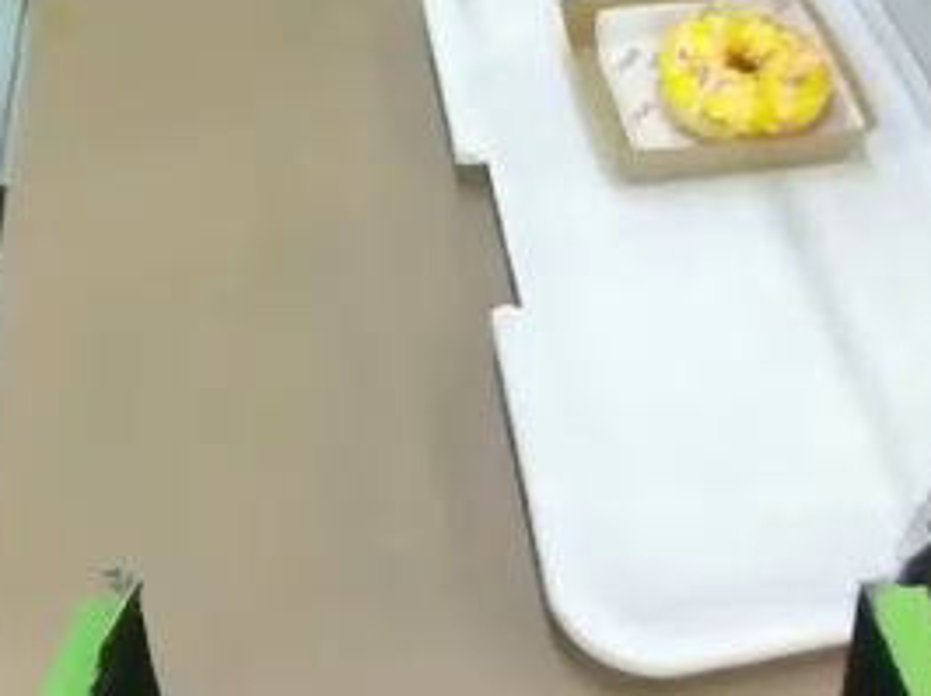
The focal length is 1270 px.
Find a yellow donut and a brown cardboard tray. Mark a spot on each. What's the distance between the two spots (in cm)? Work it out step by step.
Yellow donut: at (740, 71), depth ≈ 65.8 cm
Brown cardboard tray: at (838, 134), depth ≈ 63.1 cm
Difference in the image plane ≈ 5.8 cm
Depth difference = 65.8 − 63.1 = 2.7 cm
Distance = √(difference in the image plane² + depth difference²) = √(5.8² + 2.7²) = 6.4 cm
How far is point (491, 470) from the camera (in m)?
0.538
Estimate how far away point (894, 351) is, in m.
0.561
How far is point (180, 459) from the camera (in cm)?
54.6
